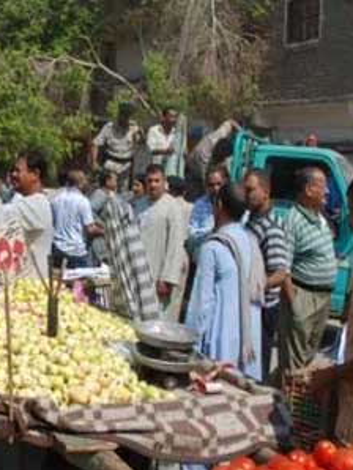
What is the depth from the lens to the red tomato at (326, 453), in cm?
355.1
